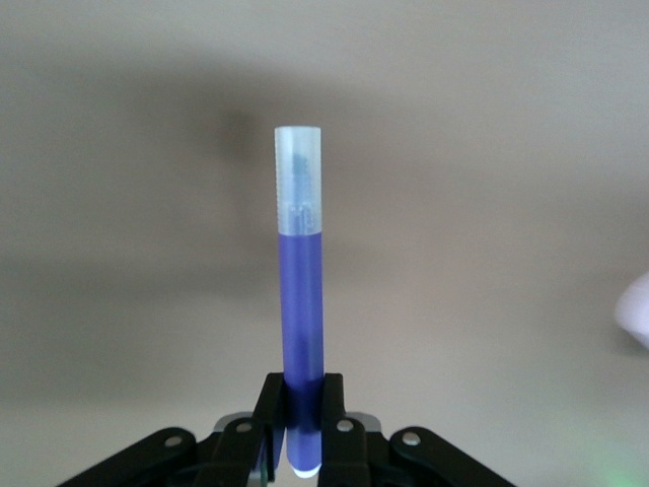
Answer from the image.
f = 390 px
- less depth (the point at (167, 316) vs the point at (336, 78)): the point at (336, 78)
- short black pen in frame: N
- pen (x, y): (301, 294)
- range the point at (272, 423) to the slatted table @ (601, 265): not in this picture
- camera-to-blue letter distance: blue letter not visible
